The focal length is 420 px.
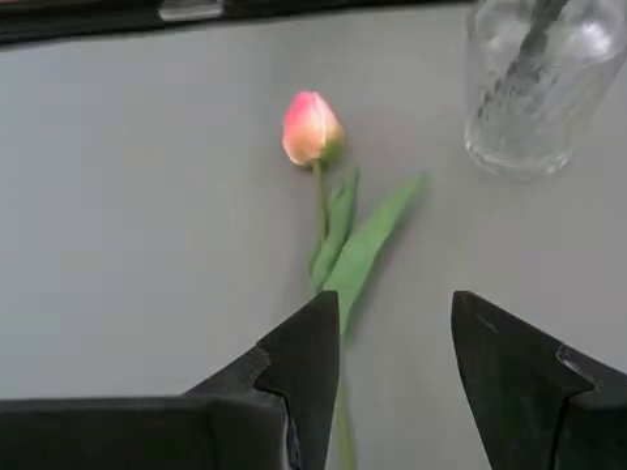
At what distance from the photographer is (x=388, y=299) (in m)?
0.19

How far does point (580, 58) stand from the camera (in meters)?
0.17

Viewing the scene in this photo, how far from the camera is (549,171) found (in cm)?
21.6

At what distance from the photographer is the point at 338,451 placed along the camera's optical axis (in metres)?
0.15

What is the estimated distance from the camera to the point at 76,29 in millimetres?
374

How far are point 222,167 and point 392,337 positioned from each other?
0.468 feet

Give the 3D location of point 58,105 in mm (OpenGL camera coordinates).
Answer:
(-180, 92, -319)

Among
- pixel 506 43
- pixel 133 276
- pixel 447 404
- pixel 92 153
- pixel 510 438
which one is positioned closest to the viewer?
pixel 510 438

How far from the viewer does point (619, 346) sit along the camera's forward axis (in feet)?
0.52

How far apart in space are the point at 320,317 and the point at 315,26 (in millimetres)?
297

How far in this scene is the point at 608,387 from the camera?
0.06 m

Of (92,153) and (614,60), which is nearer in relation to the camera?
(614,60)

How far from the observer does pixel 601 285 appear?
17.5cm

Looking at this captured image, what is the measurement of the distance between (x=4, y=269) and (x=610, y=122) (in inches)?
13.57

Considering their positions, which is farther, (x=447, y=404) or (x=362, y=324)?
(x=362, y=324)

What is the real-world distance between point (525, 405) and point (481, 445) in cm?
10.0

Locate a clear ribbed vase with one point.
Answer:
(542, 78)

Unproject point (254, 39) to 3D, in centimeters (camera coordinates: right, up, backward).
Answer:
(-4.4, 14.9, -32.9)

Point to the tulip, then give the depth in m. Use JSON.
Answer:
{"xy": [311, 128], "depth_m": 0.230}
